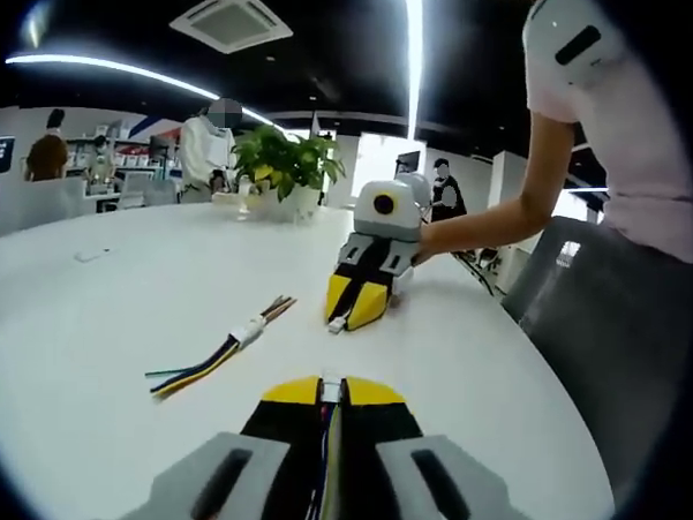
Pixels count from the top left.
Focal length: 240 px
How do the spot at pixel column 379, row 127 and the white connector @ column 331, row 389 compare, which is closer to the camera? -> the white connector @ column 331, row 389
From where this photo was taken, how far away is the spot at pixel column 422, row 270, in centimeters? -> 43.4 centimeters
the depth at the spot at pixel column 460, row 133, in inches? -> 166.2 inches
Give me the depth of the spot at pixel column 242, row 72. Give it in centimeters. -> 289.3 centimeters
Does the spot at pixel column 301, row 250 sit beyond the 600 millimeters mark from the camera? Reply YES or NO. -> NO
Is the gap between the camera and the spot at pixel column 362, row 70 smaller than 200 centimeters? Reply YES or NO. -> NO
